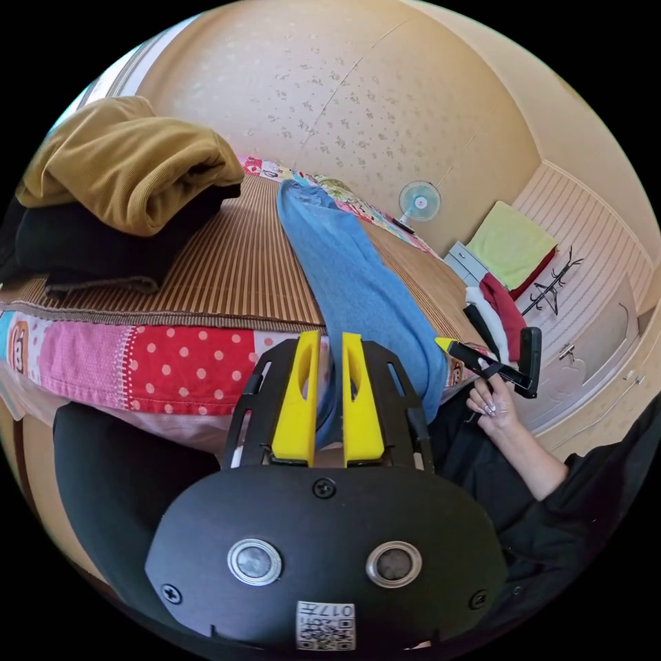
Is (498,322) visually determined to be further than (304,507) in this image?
Yes

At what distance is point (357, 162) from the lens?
3.859ft

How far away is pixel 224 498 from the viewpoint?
39mm

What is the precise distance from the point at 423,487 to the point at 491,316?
898 millimetres

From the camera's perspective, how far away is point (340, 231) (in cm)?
51.3

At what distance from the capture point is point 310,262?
309 mm

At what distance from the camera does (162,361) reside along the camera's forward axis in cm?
13.0

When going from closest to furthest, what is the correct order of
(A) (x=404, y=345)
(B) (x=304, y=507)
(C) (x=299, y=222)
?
(B) (x=304, y=507) < (A) (x=404, y=345) < (C) (x=299, y=222)

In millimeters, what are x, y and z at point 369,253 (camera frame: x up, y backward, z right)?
(216, -474, 92)

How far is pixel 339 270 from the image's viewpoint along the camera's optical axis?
1.092 feet

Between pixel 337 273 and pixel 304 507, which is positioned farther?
pixel 337 273

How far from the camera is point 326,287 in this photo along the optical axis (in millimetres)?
279

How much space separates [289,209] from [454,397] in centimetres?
68.7

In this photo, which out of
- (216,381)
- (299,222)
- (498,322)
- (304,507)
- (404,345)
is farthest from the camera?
(498,322)

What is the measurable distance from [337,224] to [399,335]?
0.438 meters

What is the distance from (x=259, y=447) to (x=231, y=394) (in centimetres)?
12.1

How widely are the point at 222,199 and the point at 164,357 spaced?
0.361 metres

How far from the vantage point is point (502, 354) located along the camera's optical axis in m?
0.607

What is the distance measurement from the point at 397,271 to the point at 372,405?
1.921 feet

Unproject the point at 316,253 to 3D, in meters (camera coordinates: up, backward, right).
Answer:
(0.158, -0.345, -0.033)

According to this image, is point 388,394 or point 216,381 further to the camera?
point 216,381

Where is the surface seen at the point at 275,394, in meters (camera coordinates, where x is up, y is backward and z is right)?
(-0.025, -0.080, -0.025)

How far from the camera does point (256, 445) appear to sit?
0.200ft
